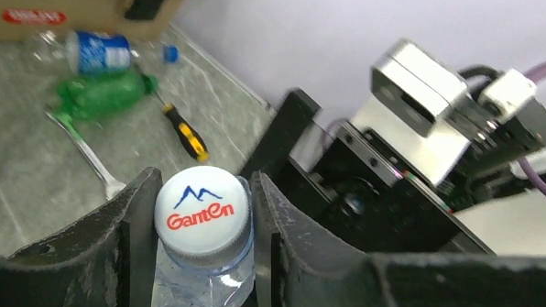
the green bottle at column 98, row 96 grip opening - 5.5 centimeters
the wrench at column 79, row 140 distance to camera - 53.9 centimeters
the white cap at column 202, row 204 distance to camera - 12.2 centimeters
